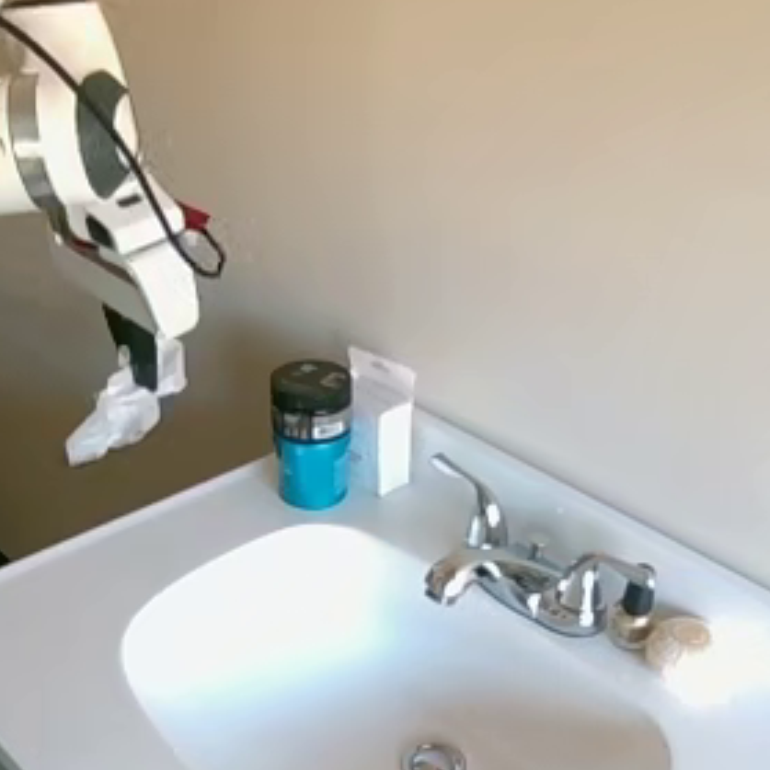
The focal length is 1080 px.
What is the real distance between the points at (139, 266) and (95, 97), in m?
0.141
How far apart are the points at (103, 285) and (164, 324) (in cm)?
9.4
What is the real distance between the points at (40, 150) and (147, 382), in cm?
29.6
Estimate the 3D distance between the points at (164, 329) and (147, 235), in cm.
7.7
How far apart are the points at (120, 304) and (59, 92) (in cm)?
21.7
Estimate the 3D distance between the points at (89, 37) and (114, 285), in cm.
20.1
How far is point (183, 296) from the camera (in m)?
0.893
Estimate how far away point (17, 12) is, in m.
0.785
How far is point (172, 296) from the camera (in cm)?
88.6
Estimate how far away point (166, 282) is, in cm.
87.9
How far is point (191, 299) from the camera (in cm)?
90.0
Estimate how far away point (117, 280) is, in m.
0.916
